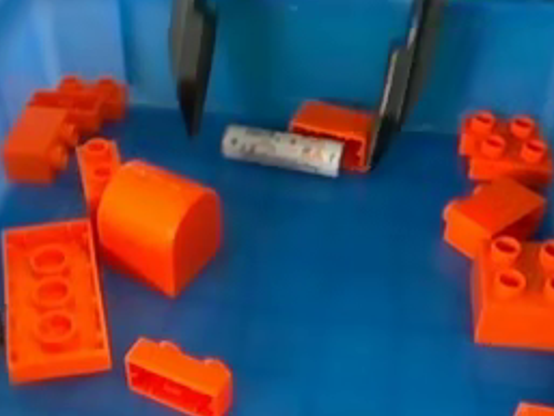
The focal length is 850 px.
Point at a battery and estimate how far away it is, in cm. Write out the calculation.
Location: (283, 147)
Opposite edges: (224, 139), (340, 160)
Span in the image = √((340 - 224)² + (160 - 139)²) = 118 px
True span ≈ 4.5 cm
Depth = focal length × true span / span in the image = 850 × 4.5 / 118 = 32.4 cm
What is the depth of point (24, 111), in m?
0.325
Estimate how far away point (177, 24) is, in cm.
29.2
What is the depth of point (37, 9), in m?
0.329
